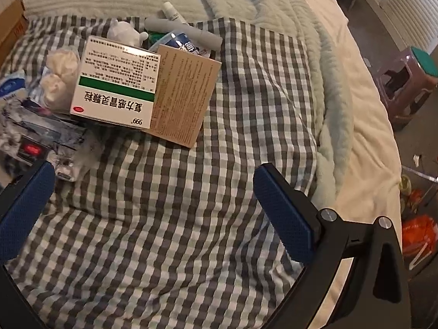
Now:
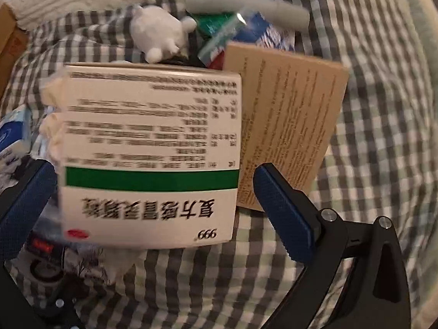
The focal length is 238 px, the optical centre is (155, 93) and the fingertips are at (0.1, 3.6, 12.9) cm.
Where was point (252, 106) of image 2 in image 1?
[167, 75]
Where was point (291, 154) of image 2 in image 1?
[187, 104]
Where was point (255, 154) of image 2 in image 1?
[168, 101]
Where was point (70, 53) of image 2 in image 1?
[63, 42]
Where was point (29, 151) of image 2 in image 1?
[27, 98]
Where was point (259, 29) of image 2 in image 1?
[180, 41]
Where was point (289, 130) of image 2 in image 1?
[186, 90]
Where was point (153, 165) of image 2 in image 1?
[118, 81]
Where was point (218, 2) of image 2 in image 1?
[165, 25]
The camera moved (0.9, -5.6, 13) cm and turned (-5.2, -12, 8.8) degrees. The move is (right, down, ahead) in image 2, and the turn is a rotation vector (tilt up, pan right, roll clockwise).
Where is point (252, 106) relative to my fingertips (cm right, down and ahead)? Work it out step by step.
Same point in image 1: (167, 75)
Lens distortion: small
Corrected for the turn = (167, 75) rotated by (5.2, 12, -8.8) degrees = (214, 46)
Parallax in y = 46 - 106 = -60 px
Pixels from centre = 46 - 93 = -47 px
Depth = (focal length · move down - pixels from centre · move ahead) / parallax = (238 · (-5.6) - (-47) · 13) / (-60) = (-1332.8 - (-611)) / (-60) = -721.8 / (-60) = 12.0 cm
Right of the camera ≈ 5.2 cm
Down from the camera ≈ 0.7 cm
From the fingertips = (right, down, depth) - fingertips = (5.2, 0.7, 12.0) - (0.1, 3.6, 12.9) = (5.1, -2.9, -0.9) cm
Is that point where the fingertips would close? no
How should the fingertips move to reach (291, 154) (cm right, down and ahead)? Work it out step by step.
Same point in image 1: (187, 104)
Lens distortion: too large to triangulate
Depth by eye ≈ 11.9 cm
Right of the camera ≈ 7.9 cm
Down from the camera ≈ 3.6 cm
From the fingertips = (right, down, depth) - fingertips = (7.9, 3.6, 11.9) - (0.1, 3.6, 12.9) = (7.8, 0.0, -1.0) cm
Is that point where the fingertips would close? no
